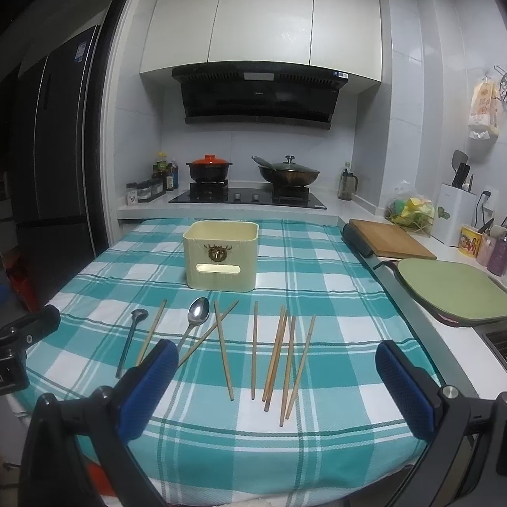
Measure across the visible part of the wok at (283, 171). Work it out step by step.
True size ≈ 29.3 cm
Edge pixels: (259, 171), (318, 171)
Size in pixels = 318 − 259 = 59 px
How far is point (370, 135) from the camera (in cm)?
107.7
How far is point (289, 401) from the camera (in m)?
0.291
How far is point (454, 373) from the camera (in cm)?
27.5
